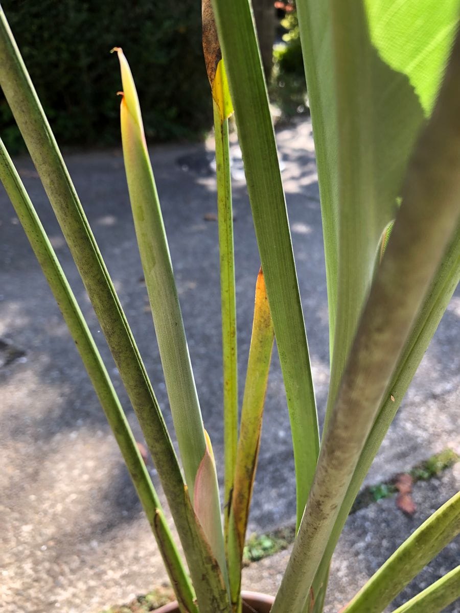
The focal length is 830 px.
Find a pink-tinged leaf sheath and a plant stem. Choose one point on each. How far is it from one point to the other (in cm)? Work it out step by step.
Pink-tinged leaf sheath: pixel (209, 505), depth ~ 45.2 cm
Plant stem: pixel (228, 305), depth ~ 48.4 cm
Gap in the image plane ~ 11.0 cm
Depth gap = 48.4 - 45.2 = 3.2 cm
Distance = sqrt(gap in the image plane**2 + depth gap**2) = sqrt(11.0**2 + 3.2**2) = 11.5 cm
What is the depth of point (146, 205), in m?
0.385
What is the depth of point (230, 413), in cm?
51.9
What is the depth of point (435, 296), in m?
0.382
